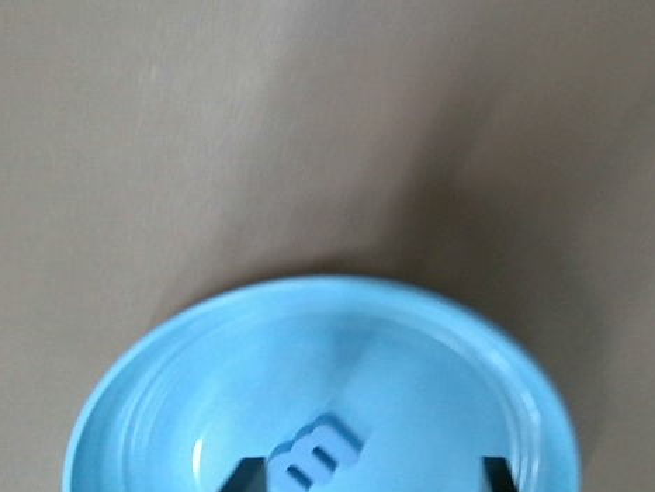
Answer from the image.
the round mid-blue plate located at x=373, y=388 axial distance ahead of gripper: 5.4 cm.
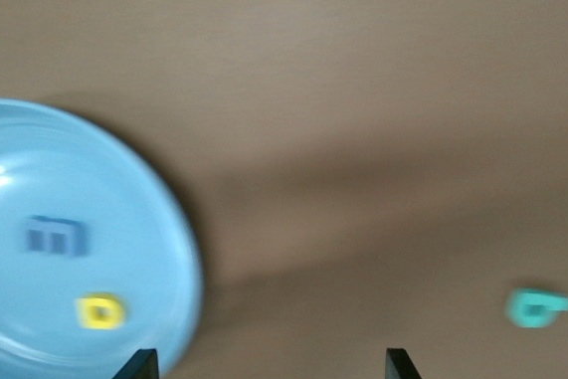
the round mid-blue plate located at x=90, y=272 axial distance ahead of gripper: 8.5 cm.
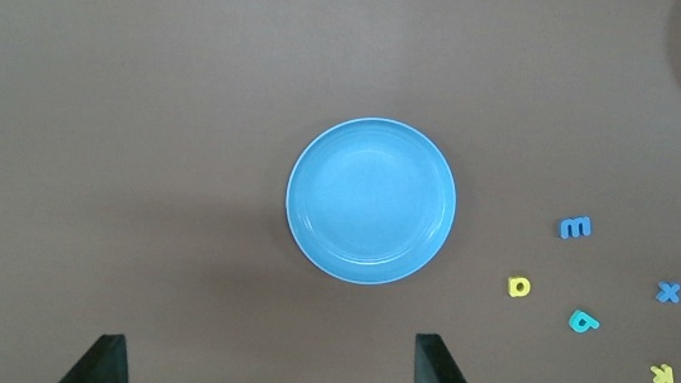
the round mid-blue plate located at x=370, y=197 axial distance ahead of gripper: 42.4 cm.
